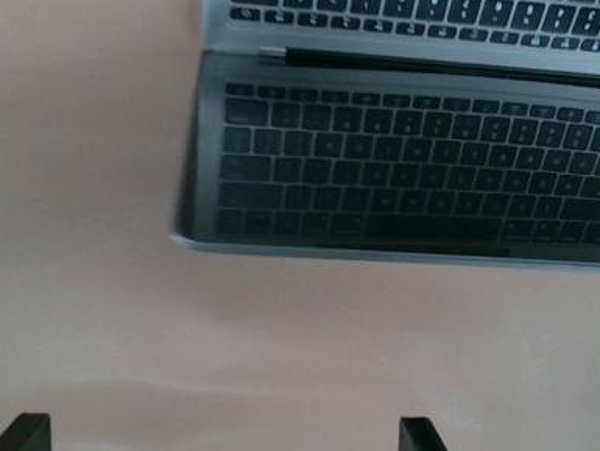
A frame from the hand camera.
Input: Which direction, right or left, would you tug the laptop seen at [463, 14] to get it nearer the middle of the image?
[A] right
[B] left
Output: [B] left
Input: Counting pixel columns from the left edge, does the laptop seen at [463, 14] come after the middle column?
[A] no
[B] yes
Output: [B] yes
